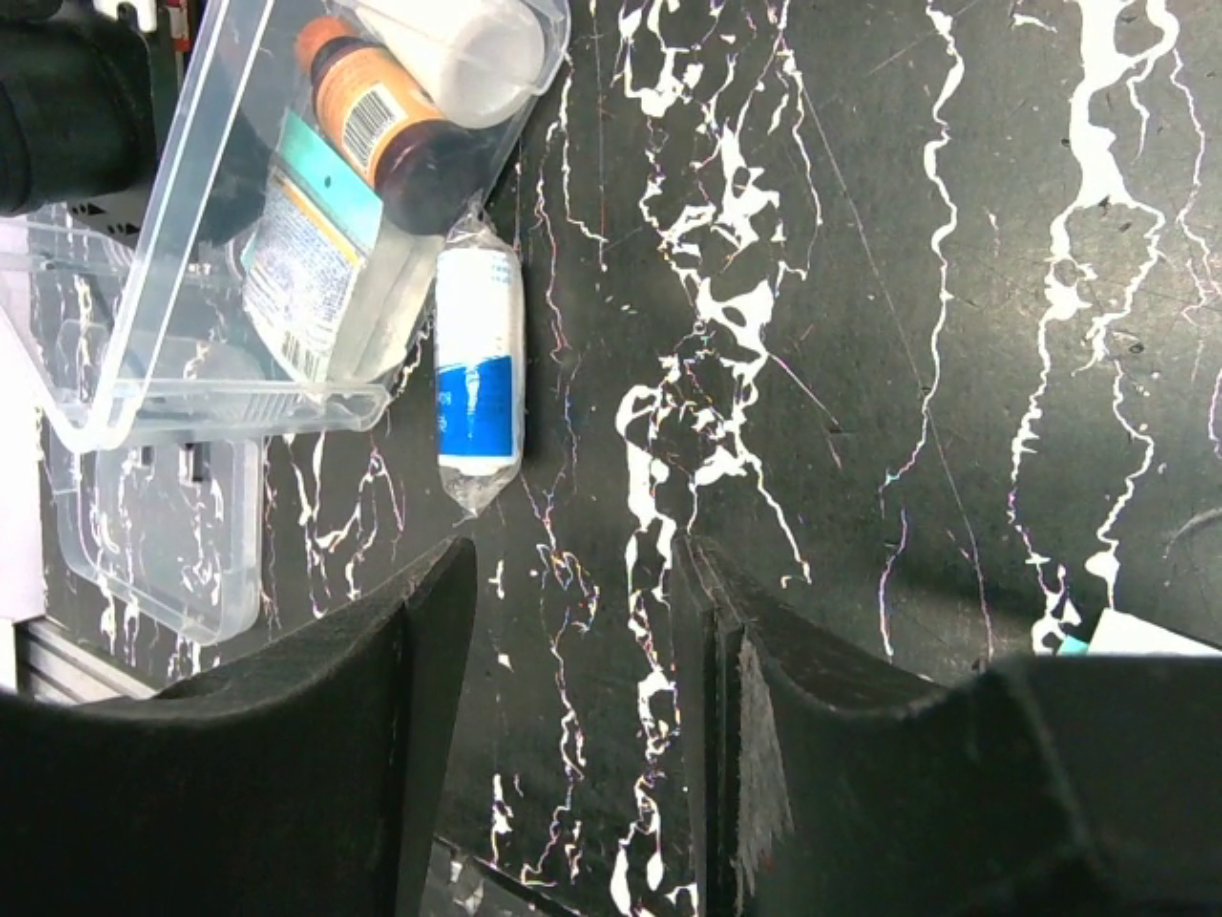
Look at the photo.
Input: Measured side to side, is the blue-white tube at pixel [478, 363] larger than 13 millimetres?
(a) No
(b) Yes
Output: (b) Yes
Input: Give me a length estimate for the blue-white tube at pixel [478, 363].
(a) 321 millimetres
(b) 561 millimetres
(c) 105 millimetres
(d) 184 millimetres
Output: (c) 105 millimetres
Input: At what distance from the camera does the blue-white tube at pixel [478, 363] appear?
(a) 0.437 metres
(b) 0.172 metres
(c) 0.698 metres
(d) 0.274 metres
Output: (d) 0.274 metres
